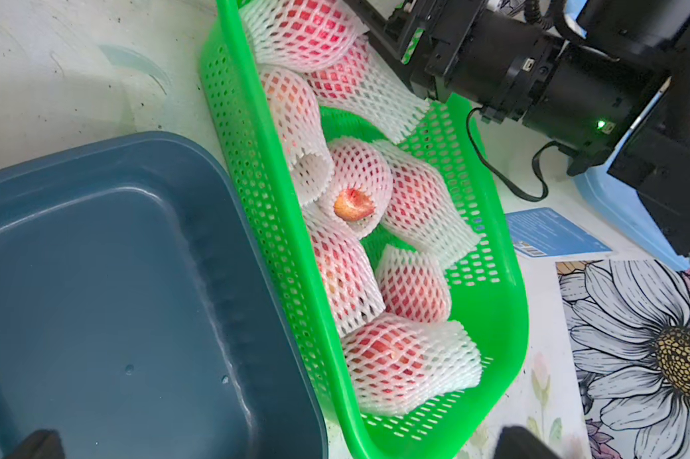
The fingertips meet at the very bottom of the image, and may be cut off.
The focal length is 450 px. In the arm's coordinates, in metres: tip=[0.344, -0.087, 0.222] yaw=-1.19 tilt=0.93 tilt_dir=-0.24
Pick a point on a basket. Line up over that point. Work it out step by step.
Basket: at (401, 447)
Going straight down, the gripper lands at: (58, 373)
Error right in the image ≈ 0.199 m
Error up in the image ≈ -0.051 m
Image right, in the arm's axes = (cos(yaw), sin(yaw)) = (cos(-1.19), sin(-1.19)) = (0.372, -0.928)
Image up, in the arm's axes = (-sin(yaw), cos(yaw)) = (0.928, 0.372)
Move = error right · image right + error up · image up = 0.199 · (0.372, -0.928) + (-0.051) · (0.928, 0.372) = (0.027, -0.204) m
Goal = tip + move = (0.344, -0.087) + (0.027, -0.204) = (0.371, -0.291) m
Distance to move = √(0.027² + (-0.204)²) = 0.206 m
Lined up to begin with (within 0.02 m)? 0.206 ≥ 0.02, so no
